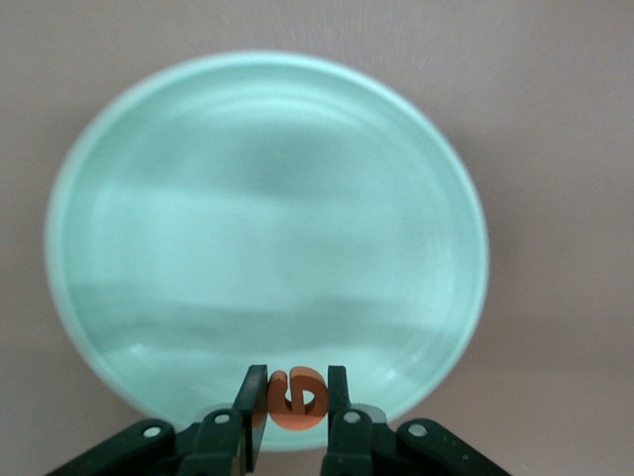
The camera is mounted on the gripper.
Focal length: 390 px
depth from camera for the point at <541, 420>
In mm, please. It's roughly 241 millimetres from the lens.
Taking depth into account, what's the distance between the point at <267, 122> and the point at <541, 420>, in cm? About 24.3 centimetres apart.
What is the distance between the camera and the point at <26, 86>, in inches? About 6.5 inches.
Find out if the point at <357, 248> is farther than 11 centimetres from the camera yes
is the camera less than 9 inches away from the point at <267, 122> yes
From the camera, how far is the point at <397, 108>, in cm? Looks like 15.6 centimetres.
